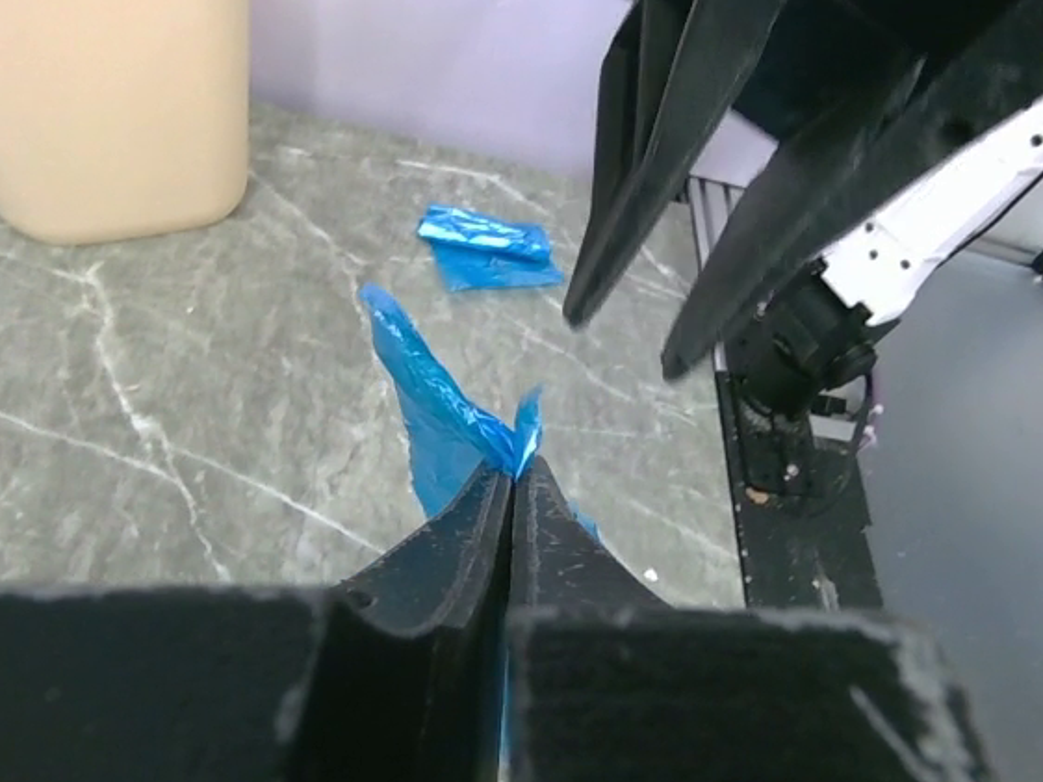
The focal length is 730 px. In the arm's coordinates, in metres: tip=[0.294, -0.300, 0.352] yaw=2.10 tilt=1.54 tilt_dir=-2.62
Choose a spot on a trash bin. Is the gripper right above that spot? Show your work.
Trash bin: pixel (101, 43)
Going straight down, the gripper lands at: (398, 764)
Error right in the picture ≈ -0.239 m
Error up in the picture ≈ 0.342 m
Picture right, in the arm's axes = (cos(yaw), sin(yaw)) = (cos(2.10), sin(2.10)) = (-0.505, 0.863)
Picture up, in the arm's axes = (-sin(yaw), cos(yaw)) = (-0.863, -0.505)
Move = error right × picture right + error up × picture up = -0.239 × (-0.505, 0.863) + 0.342 × (-0.863, -0.505) = (-0.174, -0.379) m
Target = tip + move = (0.294, -0.300) + (-0.174, -0.379) = (0.120, -0.679) m
Distance to move = √((-0.174)² + (-0.379)²) = 0.417 m
Lined up (within 0.02 m)? 0.417 ≥ 0.02, so no
